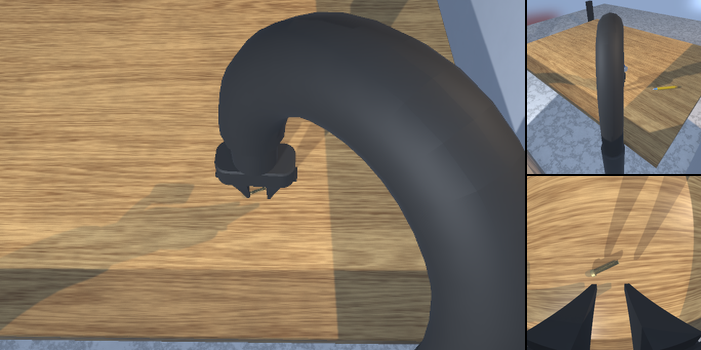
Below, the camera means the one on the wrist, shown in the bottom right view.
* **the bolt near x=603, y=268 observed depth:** 11 cm
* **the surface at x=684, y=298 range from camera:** 13 cm
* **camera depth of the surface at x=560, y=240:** 10 cm
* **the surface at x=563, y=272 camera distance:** 11 cm
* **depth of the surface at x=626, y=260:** 11 cm
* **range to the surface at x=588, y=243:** 11 cm
